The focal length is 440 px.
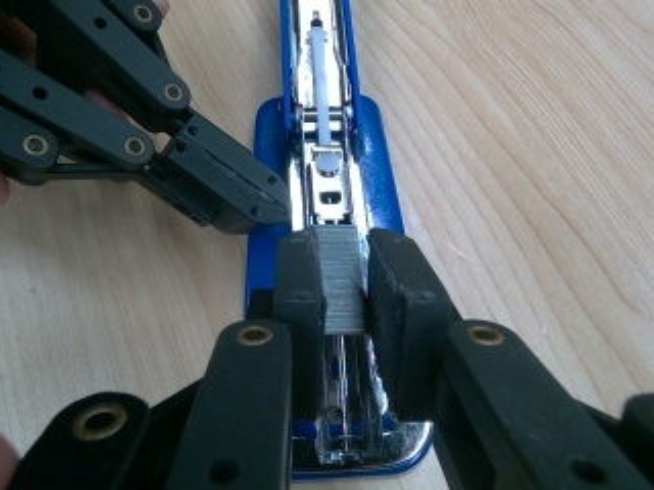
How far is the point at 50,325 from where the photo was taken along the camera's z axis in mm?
147

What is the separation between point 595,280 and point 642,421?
0.119 metres

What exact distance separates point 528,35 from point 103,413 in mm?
221

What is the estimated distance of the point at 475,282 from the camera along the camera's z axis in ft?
0.523

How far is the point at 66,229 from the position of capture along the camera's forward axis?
159mm

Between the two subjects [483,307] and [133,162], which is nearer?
[133,162]

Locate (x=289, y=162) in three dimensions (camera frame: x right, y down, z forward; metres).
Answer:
(-0.013, -0.027, 0.146)

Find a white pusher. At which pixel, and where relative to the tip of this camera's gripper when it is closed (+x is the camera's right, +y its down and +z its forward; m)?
[321, 62], offset (-0.006, -0.072, 0.041)

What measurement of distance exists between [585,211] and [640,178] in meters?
0.029

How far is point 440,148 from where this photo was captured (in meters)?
0.179

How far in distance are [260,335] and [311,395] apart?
0.014m

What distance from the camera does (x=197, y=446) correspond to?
5.1 cm

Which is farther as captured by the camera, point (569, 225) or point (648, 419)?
point (569, 225)

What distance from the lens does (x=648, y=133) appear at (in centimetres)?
18.5

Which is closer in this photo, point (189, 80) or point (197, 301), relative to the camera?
point (197, 301)

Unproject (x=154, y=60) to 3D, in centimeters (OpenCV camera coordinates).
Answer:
(-4.6, -5.0, 11.7)

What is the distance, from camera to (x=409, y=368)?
7.6 centimetres

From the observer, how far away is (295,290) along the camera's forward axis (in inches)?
3.01
